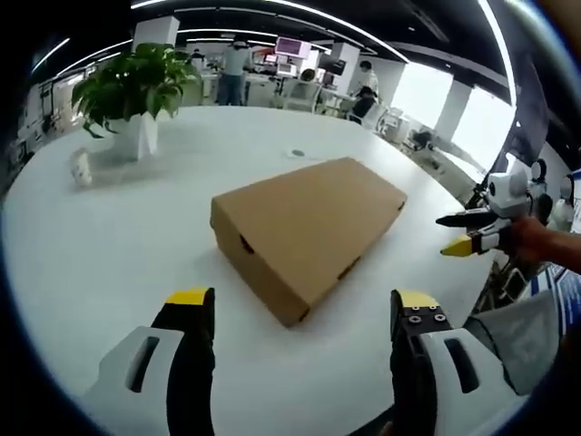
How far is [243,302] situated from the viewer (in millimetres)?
208

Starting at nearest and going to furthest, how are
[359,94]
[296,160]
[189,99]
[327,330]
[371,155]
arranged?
1. [327,330]
2. [296,160]
3. [371,155]
4. [189,99]
5. [359,94]

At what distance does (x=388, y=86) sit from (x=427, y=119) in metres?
1.675

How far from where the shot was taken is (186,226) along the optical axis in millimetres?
268

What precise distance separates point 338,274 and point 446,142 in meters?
5.247

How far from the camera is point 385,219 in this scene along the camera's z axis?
0.249 metres

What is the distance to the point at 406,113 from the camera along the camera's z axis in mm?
4311

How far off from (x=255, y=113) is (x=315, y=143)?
0.385 m

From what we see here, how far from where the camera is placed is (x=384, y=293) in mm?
259

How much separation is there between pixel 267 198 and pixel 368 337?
222mm

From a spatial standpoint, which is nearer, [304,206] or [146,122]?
[304,206]

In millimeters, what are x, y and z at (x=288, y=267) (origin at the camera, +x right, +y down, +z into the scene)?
(-9, 49, 162)

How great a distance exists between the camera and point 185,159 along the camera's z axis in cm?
40.5

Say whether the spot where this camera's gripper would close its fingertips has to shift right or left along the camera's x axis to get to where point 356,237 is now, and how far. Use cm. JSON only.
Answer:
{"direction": "right", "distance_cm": 6.7}

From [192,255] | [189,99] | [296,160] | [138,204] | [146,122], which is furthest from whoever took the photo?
[189,99]

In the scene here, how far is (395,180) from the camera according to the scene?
59.5 centimetres

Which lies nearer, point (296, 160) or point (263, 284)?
point (263, 284)

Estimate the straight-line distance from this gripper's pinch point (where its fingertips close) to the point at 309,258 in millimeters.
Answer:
52

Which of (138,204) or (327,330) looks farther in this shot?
(138,204)

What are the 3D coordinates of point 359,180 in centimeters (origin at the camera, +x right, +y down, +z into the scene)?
(10.5, -5.3, 31.7)

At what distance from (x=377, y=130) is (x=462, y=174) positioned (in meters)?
1.879

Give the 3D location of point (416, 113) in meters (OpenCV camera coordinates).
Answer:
(3.203, -2.651, 4.066)

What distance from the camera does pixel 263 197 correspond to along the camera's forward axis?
22.4cm

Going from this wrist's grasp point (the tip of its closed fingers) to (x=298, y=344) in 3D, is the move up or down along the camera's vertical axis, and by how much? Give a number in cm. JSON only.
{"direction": "down", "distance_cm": 10.3}

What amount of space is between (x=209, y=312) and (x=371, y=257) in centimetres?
28.7

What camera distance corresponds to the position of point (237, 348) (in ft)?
0.538

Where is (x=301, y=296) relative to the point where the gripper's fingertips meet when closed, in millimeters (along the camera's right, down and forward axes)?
(5, 18, 20)
